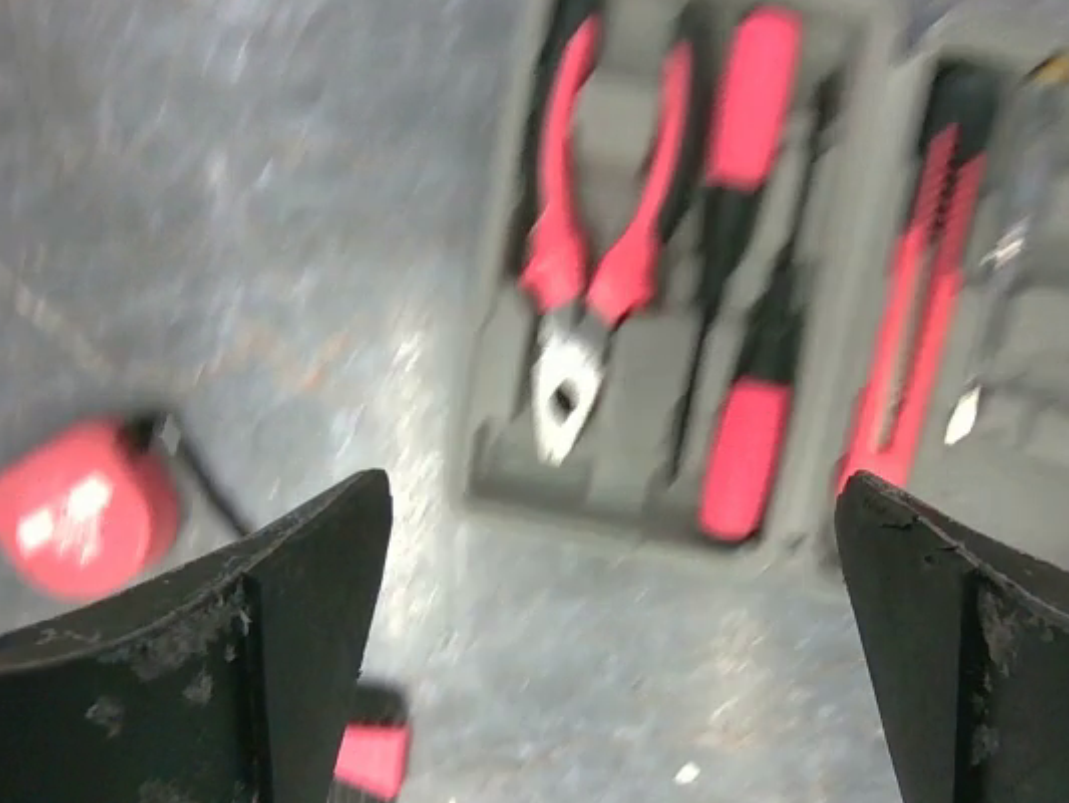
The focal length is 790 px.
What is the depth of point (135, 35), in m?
0.28
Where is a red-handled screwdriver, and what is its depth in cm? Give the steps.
Location: (739, 466)
Edge pixels: (723, 538), (839, 77)
Size in pixels = sqrt((839 - 723)^2 + (538 - 77)^2) = 475 px
Actual size ≈ 16.2 cm
Depth = focal length * actual size / size in pixels = 790 * 16.2 / 475 = 26.9 cm
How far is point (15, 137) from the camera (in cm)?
28.8
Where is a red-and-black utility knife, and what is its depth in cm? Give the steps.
Location: (927, 280)
Edge pixels: (890, 274), (958, 290)
Size in pixels = sqrt((958 - 890)^2 + (290 - 274)^2) = 70 px
Actual size ≈ 2.5 cm
Depth = focal length * actual size / size in pixels = 790 * 2.5 / 70 = 28.2 cm
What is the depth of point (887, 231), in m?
0.26
